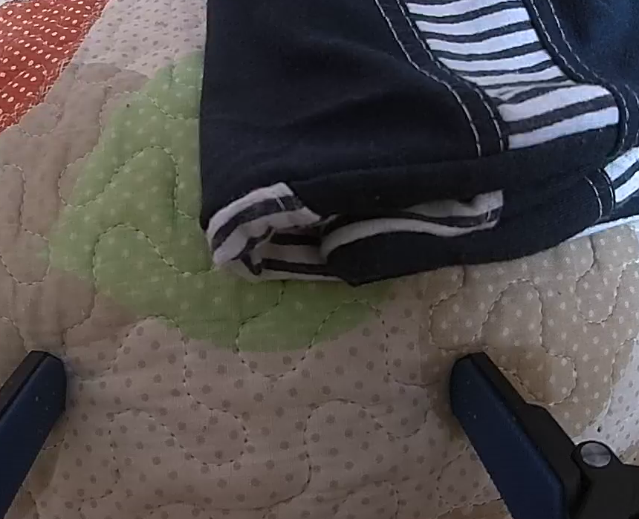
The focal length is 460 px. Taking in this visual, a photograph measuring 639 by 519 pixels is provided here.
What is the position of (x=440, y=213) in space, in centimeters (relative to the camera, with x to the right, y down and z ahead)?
(2.4, -0.9, 8.7)

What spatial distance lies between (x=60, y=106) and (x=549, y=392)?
161 millimetres

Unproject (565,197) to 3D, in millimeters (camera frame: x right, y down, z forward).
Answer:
(58, -13, 95)

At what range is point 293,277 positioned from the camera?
4.03 inches

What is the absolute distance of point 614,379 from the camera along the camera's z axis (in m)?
0.105

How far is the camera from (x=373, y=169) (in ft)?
0.265

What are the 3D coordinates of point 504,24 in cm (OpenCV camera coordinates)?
(4.7, -5.5, 9.4)

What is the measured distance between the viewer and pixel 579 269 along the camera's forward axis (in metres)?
0.116

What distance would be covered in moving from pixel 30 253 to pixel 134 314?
0.034 metres

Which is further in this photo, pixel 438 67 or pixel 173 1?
pixel 173 1

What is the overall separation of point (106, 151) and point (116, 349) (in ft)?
0.180

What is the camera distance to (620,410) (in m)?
0.102

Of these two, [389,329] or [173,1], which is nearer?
[389,329]

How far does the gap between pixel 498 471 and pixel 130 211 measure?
10.5cm

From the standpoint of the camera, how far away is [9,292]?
95mm

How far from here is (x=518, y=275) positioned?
0.369 feet

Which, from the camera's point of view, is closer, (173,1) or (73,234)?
(73,234)

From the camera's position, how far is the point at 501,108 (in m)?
0.080

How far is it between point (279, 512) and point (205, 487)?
0.056ft

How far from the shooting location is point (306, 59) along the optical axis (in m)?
0.096

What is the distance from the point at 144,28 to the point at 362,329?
12.7 centimetres

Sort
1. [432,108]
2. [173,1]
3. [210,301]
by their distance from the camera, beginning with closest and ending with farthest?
[432,108] < [210,301] < [173,1]

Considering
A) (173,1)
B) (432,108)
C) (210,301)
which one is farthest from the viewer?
(173,1)
